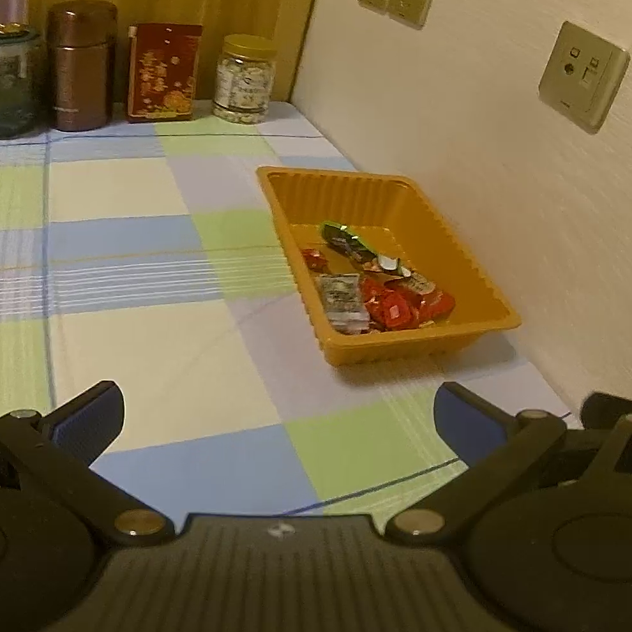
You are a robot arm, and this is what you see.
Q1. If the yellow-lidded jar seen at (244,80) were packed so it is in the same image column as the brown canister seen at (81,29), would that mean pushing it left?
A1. Yes

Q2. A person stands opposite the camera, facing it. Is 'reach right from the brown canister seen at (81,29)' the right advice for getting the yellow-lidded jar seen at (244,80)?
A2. No

